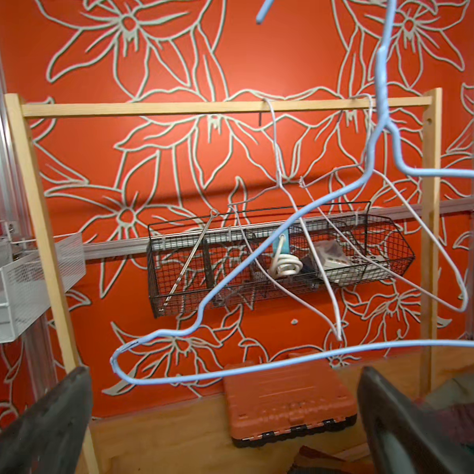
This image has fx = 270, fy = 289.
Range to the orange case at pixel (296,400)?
56.2 centimeters
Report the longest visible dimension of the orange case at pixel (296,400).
26.2 centimeters
